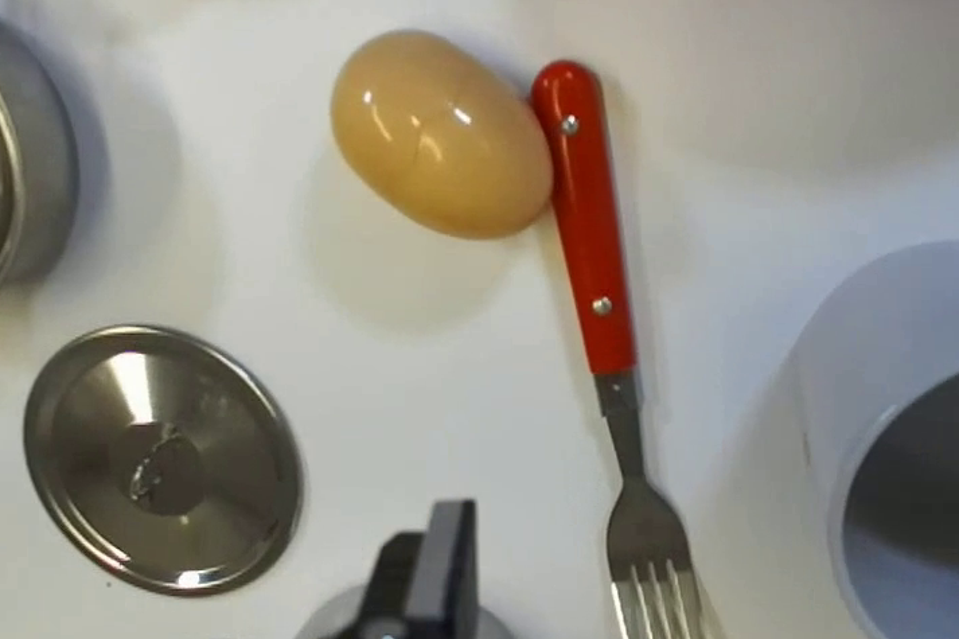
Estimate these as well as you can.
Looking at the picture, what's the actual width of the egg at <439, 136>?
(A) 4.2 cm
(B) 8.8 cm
A

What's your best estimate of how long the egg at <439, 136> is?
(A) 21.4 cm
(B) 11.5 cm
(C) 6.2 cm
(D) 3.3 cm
C

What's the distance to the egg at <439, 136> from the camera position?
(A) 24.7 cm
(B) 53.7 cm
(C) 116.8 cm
A

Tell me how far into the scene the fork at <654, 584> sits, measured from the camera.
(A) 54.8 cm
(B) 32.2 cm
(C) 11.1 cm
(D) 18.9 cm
B

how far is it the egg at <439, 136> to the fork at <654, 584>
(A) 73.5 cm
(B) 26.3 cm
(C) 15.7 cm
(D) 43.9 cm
C

